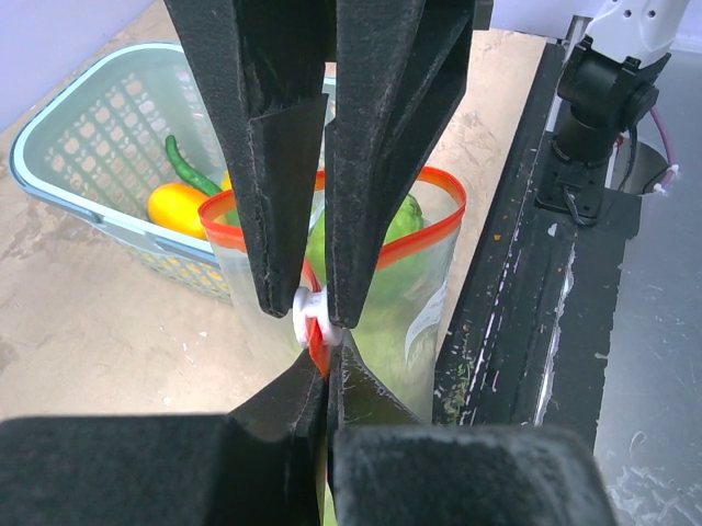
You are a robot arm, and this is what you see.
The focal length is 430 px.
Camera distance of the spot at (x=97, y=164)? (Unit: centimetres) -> Estimated at 41.9cm.
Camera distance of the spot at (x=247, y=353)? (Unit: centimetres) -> Estimated at 42.8cm.
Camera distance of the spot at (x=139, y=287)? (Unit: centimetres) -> Estimated at 47.6cm.
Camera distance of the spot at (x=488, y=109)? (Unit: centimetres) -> Estimated at 58.9cm.
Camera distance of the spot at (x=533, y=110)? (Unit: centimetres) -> Estimated at 58.4cm.
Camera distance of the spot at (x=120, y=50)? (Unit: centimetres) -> Estimated at 40.7cm.
